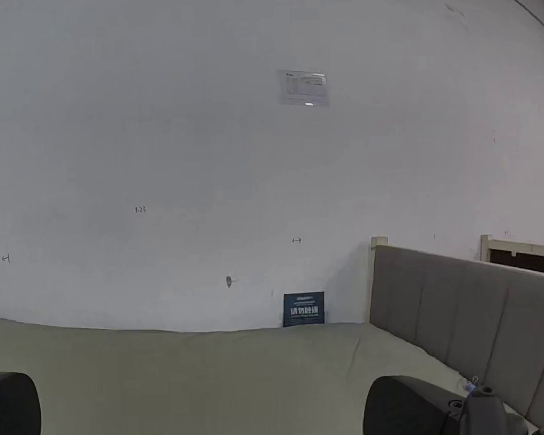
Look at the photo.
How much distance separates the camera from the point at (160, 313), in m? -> 1.04 metres
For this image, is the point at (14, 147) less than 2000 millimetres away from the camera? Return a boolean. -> true
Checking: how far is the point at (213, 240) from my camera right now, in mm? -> 1100 millimetres
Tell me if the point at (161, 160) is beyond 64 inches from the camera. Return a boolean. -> false
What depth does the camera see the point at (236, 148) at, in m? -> 1.13 metres
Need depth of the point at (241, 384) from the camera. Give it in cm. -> 66 centimetres
